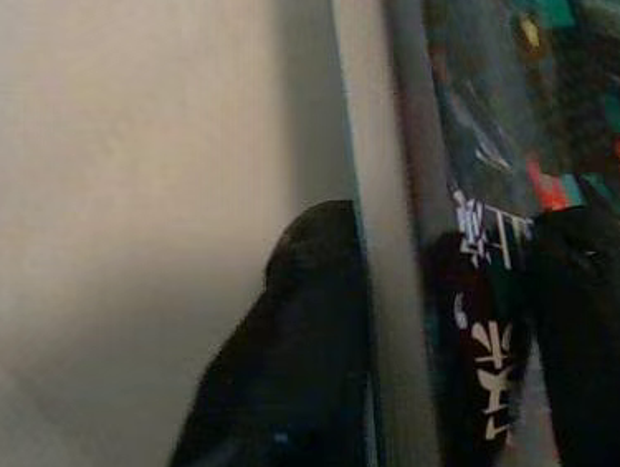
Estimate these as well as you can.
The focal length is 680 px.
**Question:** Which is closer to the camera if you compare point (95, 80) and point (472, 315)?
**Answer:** Should be point (472, 315).

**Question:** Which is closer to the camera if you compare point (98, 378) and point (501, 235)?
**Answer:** Should be point (501, 235).

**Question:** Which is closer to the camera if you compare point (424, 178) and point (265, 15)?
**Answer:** Should be point (424, 178).

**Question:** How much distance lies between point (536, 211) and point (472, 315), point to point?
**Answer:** That's roughly 3.2 centimeters.

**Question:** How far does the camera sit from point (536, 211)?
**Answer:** 10.8 centimeters, roughly.

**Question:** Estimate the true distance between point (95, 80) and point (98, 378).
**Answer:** About 5.7 centimeters, straight-line.

